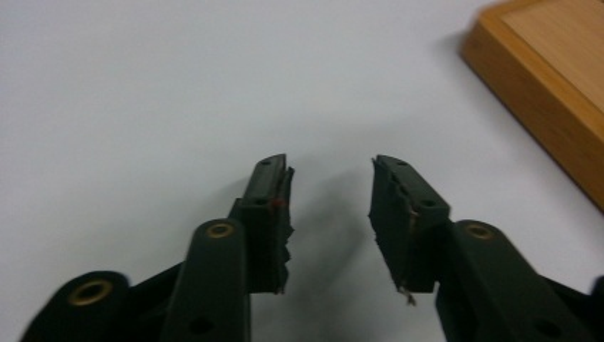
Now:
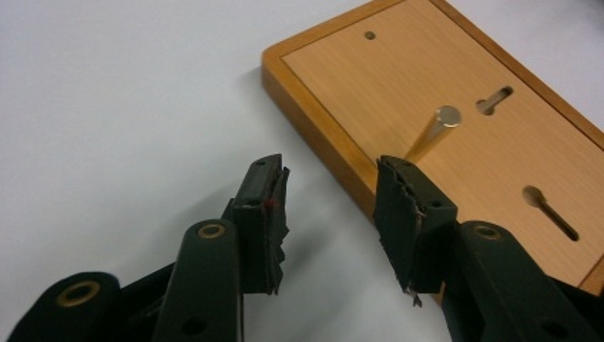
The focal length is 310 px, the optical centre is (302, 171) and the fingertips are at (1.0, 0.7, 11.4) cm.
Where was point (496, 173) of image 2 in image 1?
out of view
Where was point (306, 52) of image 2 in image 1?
[529, 12]
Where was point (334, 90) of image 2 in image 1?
[567, 56]
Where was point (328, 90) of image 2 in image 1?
[560, 55]
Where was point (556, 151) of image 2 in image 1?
out of view
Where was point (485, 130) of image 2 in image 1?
out of view
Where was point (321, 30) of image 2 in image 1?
out of view
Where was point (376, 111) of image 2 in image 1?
out of view
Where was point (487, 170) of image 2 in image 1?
out of view
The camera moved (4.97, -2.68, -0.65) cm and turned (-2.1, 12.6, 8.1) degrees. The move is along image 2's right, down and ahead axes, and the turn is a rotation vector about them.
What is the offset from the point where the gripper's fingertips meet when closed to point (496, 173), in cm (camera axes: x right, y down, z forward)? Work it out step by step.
In image 1: out of view, so can't triangulate
Depth by eye ≈ 14.3 cm
Right of the camera = (x − centre x) × depth ÷ focal length = (496 − 302) × 14.3 ÷ 310 = 8.9 cm
Down from the camera = (y − centre y) × depth ÷ focal length = (173 − 171) × 14.3 ÷ 310 = 0.1 cm
Offset = (right, down, depth) − fingertips = (8.9, 0.1, 14.3) − (1.0, 0.7, 11.4) = (7.9, -0.6, 2.9) cm
Between the fingers? no
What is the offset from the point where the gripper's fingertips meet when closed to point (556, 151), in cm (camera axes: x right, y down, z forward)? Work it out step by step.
In image 1: out of view, so can't triangulate
Depth by eye ≈ 15.1 cm
Right of the camera = (x − centre x) × depth ÷ focal length = (556 − 302) × 15.1 ÷ 310 = 12.4 cm
Down from the camera = (y − centre y) × depth ÷ focal length = (151 − 171) × 15.1 ÷ 310 = -1.0 cm
Offset = (right, down, depth) − fingertips = (12.4, -1.0, 15.1) − (1.0, 0.7, 11.4) = (11.4, -1.7, 3.7) cm
Between the fingers? no
